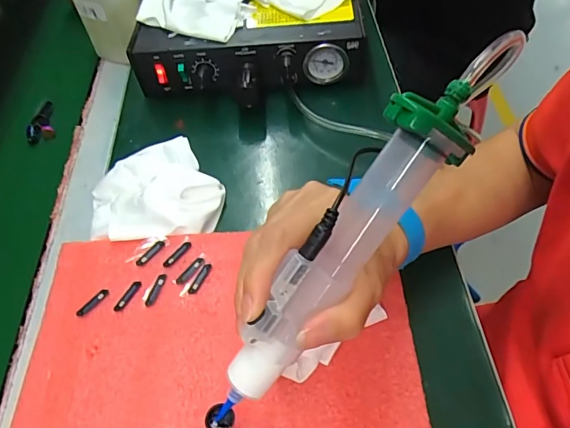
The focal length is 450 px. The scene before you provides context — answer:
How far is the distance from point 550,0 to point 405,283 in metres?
0.776

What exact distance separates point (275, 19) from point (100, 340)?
338 mm

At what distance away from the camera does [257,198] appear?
403 millimetres

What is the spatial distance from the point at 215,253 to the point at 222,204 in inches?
2.05

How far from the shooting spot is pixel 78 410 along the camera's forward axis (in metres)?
0.294

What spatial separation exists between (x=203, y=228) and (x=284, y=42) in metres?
0.198

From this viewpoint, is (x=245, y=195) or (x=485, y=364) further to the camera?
(x=245, y=195)

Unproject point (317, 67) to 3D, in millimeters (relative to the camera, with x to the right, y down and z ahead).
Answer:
(33, -148, 458)

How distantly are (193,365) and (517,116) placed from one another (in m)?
0.906

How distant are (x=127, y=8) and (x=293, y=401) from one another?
442 millimetres

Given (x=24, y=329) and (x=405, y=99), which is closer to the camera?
(x=405, y=99)

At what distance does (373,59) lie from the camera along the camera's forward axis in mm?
461

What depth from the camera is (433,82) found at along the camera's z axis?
79.0cm

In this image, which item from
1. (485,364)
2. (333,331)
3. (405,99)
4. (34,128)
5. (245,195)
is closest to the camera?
(405,99)

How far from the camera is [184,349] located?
31.4 centimetres

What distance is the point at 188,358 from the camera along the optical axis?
0.310 meters

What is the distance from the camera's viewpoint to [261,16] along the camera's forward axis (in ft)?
1.494

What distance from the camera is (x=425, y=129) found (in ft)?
0.610

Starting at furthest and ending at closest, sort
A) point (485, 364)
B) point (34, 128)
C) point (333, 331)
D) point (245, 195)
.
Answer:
point (34, 128) > point (245, 195) > point (485, 364) > point (333, 331)

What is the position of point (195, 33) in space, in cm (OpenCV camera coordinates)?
(-8.8, -17.7, 44.3)

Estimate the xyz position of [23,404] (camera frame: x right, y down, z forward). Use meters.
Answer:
(-0.174, 0.127, 0.301)

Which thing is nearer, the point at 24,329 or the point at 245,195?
the point at 24,329

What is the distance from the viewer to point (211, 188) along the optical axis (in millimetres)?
390
